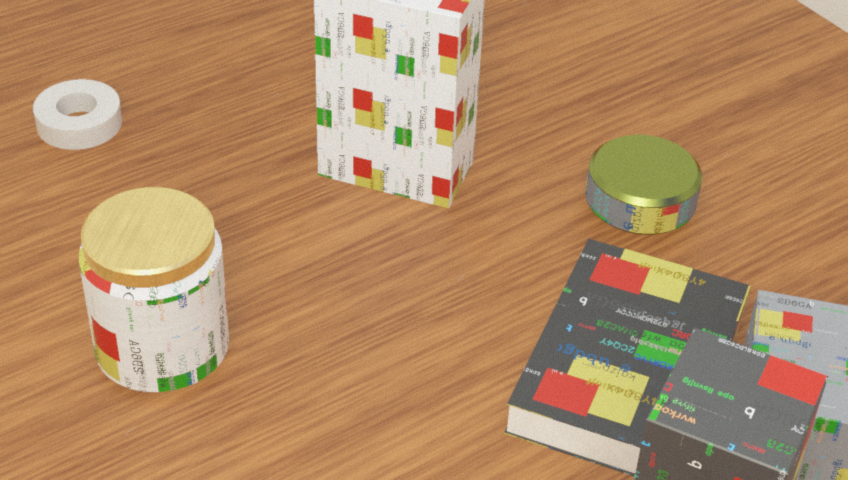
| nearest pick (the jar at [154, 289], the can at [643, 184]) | The jar |
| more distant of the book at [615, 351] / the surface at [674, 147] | The surface at [674, 147] |
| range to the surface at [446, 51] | 1004 millimetres |
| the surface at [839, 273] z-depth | 1057 millimetres |
